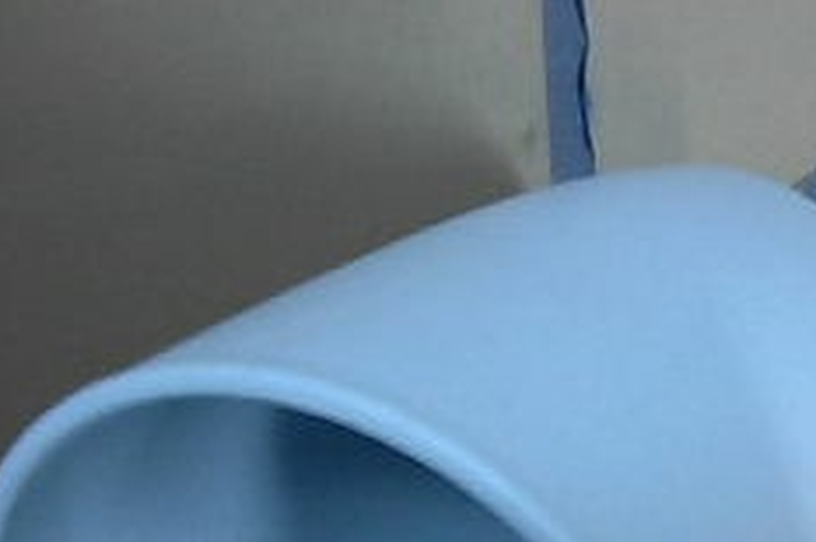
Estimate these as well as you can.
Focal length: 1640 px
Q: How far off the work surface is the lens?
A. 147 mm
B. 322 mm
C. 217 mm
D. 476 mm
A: A.
